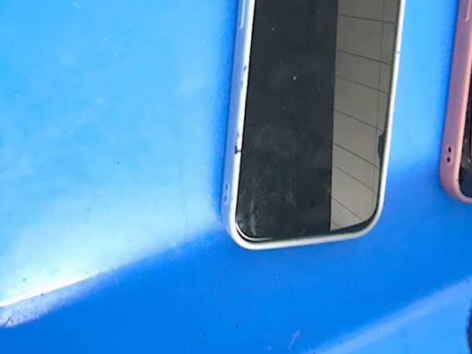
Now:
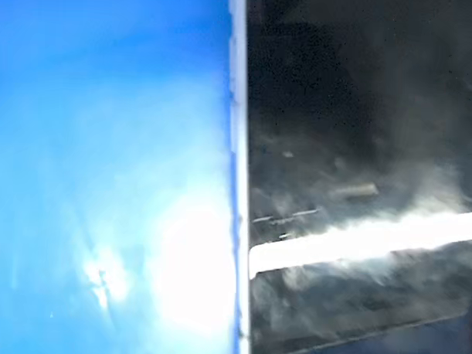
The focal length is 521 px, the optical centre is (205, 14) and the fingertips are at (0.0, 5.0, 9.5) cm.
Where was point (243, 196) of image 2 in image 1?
[246, 54]
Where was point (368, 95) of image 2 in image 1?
[314, 0]
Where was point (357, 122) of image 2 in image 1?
[308, 15]
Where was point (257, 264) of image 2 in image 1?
[248, 102]
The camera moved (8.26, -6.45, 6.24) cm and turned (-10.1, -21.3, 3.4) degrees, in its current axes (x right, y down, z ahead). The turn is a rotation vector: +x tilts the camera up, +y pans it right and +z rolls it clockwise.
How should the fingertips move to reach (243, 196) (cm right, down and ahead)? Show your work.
In image 1: (246, 54)
Lens distortion: small
Corrected for the turn = (246, 54) rotated by (10.1, 21.3, -3.4) degrees = (457, -49)
Parallax in y = -49 − 196 = -245 px
Pixels from centre = -49 − 14 = -63 px
Depth = (focal length × move down − pixels from centre × move ahead) / parallax = (521 × (-6.45) − (-63) × 6.24) / (-245) = (-3360.45 − (-393.12)) / (-245) = -2967.33 / (-245) = 12.1 cm
Right of the camera ≈ 0.9 cm
Down from the camera ≈ 4.0 cm
From the fingertips = (right, down, depth) − fingertips = (0.9, 4.0, 12.1) − (0.0, 5.0, 9.5) = (0.9, -1.0, 2.6) cm
Would closing now pinch that exact spot? no
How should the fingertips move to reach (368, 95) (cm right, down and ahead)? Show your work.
In image 1: (314, 0)
Lens distortion: small
Corrected for the turn = (314, 0) rotated by (10.1, 21.3, -3.4) degrees = (547, -119)
Parallax in y = -119 − 95 = -214 px
Pixels from centre = -119 − 14 = -133 px
Depth = (focal length × move down − pixels from centre × move ahead) / parallax = (521 × (-6.45) − (-133) × 6.24) / (-214) = (-3360.45 − (-829.92)) / (-214) = -2530.53 / (-214) = 11.8 cm
Right of the camera = (x − centre x) × depth / focal length = (368 − 205) × 11.8 / 521 = 3.7 cm
Down from the camera = (y − centre y) × depth / focal length = (95 − 14) × 11.8 / 521 = 1.8 cm
From the fingertips = (right, down, depth) − fingertips = (3.7, 1.8, 11.8) − (0.0, 5.0, 9.5) = (3.7, -3.2, 2.3) cm
Would closing now pinch that exact spot? no
